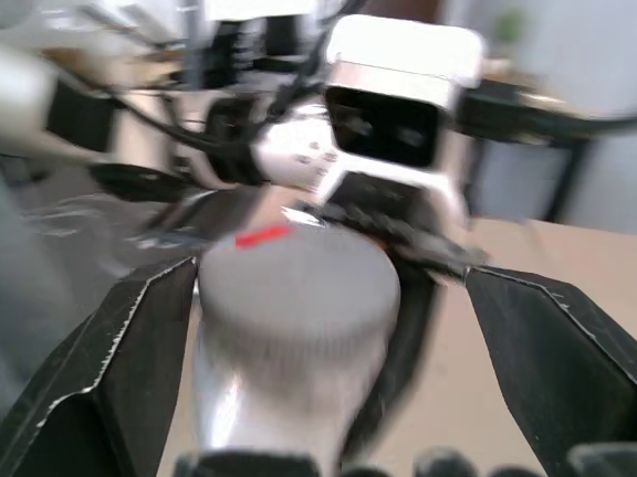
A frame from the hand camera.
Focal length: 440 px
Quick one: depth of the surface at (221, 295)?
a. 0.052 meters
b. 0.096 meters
b.
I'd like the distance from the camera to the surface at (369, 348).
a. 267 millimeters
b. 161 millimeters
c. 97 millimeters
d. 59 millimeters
c.
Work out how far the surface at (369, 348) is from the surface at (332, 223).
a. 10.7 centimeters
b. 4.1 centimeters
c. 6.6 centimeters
c.
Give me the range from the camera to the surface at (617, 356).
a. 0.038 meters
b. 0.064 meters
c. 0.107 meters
b.
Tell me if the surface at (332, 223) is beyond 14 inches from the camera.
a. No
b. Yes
a.
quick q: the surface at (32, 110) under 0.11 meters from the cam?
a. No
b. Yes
a.
